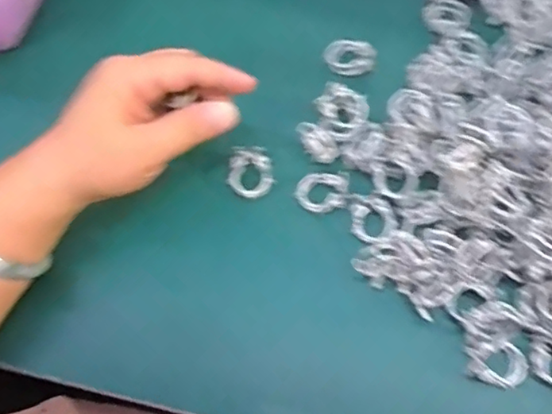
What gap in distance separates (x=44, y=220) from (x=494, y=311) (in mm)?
261

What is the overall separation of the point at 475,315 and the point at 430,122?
0.129 m

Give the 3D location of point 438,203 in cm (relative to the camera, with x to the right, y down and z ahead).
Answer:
(10.4, -0.3, 35.5)

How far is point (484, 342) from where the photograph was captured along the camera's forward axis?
1.090 feet

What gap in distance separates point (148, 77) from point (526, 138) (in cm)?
23.1

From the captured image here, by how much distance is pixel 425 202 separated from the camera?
0.359 m

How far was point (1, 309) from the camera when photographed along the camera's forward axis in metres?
0.336

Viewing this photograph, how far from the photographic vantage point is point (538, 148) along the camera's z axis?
34.6 centimetres

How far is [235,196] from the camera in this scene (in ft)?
1.256

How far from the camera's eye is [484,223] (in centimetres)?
34.7

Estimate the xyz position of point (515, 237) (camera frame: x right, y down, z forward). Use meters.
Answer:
(0.147, 0.019, 0.340)

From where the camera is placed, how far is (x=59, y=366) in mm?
368

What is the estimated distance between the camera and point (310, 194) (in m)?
0.376

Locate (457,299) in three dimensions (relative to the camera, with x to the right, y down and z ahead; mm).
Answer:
(112, 57, 343)

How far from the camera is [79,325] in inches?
14.65

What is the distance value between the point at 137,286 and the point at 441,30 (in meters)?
0.281
